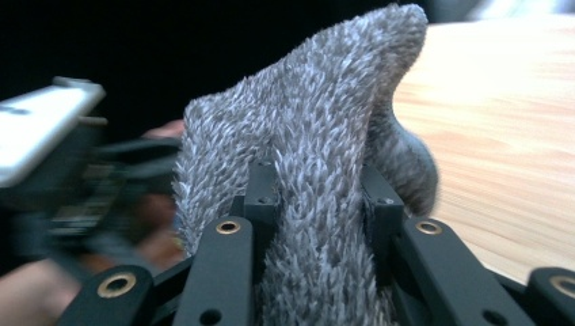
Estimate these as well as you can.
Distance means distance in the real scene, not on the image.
measured distance the spot at (243, 173) to the spot at (80, 284): 10.8 centimetres
more remote of the spot at (243, 173) and the spot at (80, 284): The spot at (80, 284)
the spot at (255, 167) range from camera: 9.1 centimetres
shallower of the spot at (471, 133) and the spot at (320, 156): The spot at (320, 156)
depth reading for the spot at (38, 223): 14.5 centimetres
depth at the spot at (304, 90): 9.2 centimetres
